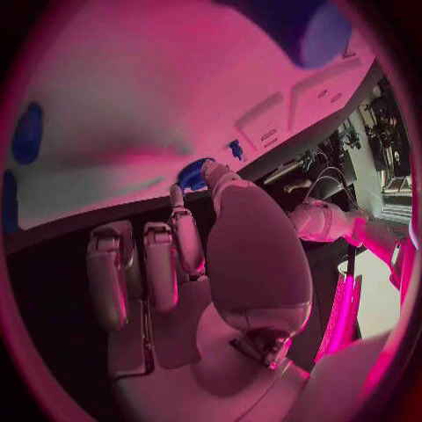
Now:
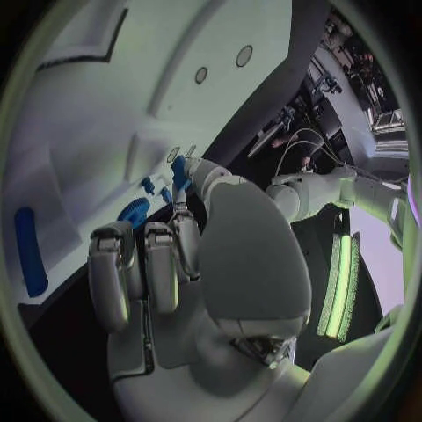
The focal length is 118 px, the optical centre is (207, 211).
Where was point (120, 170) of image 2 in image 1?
[247, 110]
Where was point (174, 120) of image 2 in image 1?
[292, 108]
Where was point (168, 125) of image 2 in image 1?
[287, 108]
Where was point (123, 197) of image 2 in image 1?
[214, 143]
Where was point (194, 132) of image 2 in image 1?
[283, 128]
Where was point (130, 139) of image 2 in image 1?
[273, 94]
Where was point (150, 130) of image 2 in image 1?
[283, 102]
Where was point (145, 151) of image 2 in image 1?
[270, 113]
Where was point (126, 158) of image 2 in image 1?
[258, 105]
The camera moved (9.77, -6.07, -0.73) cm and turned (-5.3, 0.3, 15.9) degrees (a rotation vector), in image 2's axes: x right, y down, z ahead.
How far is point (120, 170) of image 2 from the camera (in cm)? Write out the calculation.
Same point in image 1: (247, 110)
Lens distortion: too large to triangulate
Depth ~ 9.3 cm
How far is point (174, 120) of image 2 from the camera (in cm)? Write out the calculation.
Same point in image 1: (292, 108)
Lens distortion: too large to triangulate
Depth ~ 9.4 cm
